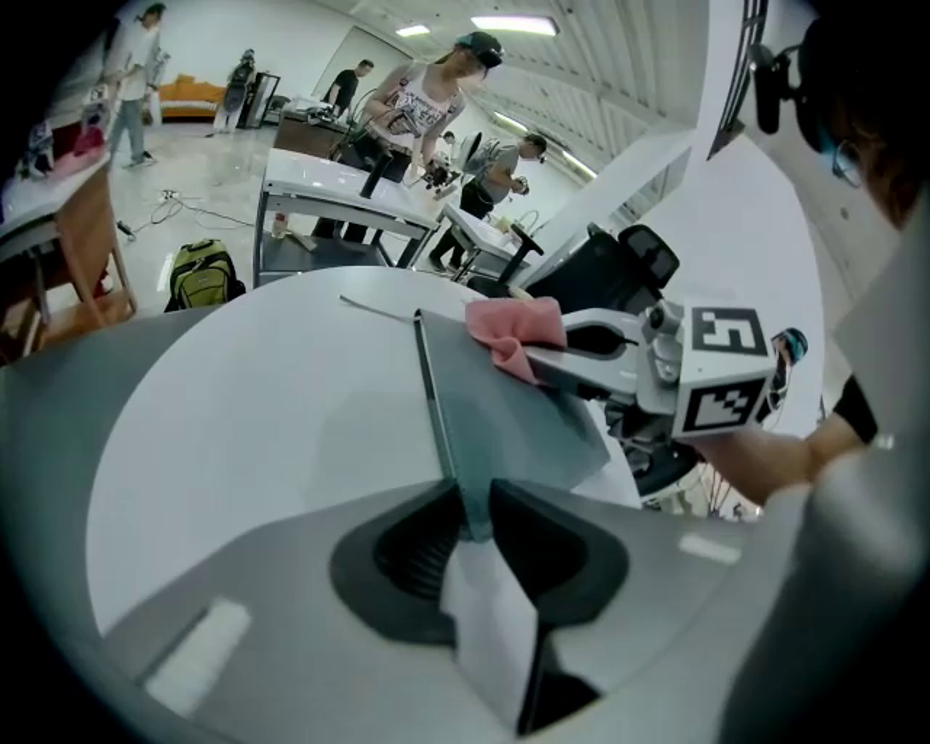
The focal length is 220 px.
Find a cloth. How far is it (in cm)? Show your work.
Location: (512, 334)
Edges: (477, 340), (565, 340)
Apparent size = 565 - 477 = 88 px
Physical size: about 7.6 cm
Depth = focal length * physical size / apparent size = 220 * 7.6 / 88 = 19.0 cm
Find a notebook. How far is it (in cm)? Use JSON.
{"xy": [509, 414], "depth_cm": 15.2}
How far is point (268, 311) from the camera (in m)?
0.096
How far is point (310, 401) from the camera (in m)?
0.091
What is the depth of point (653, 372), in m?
0.132
